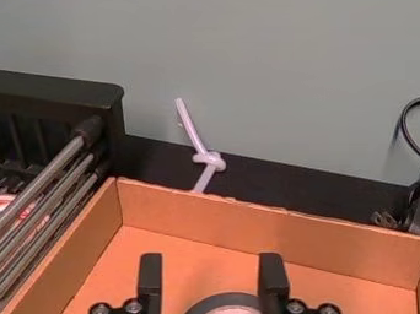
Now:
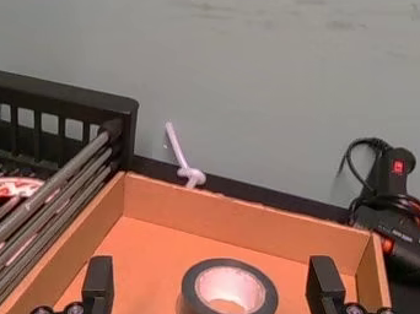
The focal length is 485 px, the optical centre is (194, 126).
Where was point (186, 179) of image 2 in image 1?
[203, 166]
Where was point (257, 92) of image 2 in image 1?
[277, 53]
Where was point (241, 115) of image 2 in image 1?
[261, 84]
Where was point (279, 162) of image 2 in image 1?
[315, 136]
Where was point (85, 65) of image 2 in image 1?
[74, 42]
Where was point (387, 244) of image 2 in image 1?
out of view
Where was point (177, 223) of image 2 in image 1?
[186, 233]
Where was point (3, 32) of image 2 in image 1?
out of view
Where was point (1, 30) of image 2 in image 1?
out of view
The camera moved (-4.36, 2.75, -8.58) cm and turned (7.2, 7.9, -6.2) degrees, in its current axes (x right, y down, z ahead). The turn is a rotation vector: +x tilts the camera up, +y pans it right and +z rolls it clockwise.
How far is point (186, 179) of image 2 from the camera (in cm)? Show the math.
Match in image 1: (203, 166)
Lens distortion: small
Corrected for the turn = (203, 166) rotated by (-7.2, -7.9, 6.2) degrees = (128, 226)
Disparity in x = 128 - 186 = -58 px
Pixels from centre = 128 - 194 = -66 px
Depth = (focal length * move right - pixels from centre * move ahead) / disparity = (485 * (-4.36) - (-66) * (-8.58)) / (-58) = (-2114.6 - 566.28) / (-58) = -2680.88 / (-58) = 46.2 cm
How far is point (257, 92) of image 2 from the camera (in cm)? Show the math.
Match in image 1: (277, 53)
Lens distortion: small
Corrected for the turn = (277, 53) rotated by (-7.2, -7.9, 6.2) degrees = (213, 121)
Disparity in x = 213 - 257 = -44 px
Pixels from centre = 213 - 194 = 19 px
Depth = (focal length * move right - pixels from centre * move ahead) / disparity = (485 * (-4.36) - 19 * (-8.58)) / (-44) = (-2114.6 - (-163.02)) / (-44) = -1951.58 / (-44) = 44.4 cm
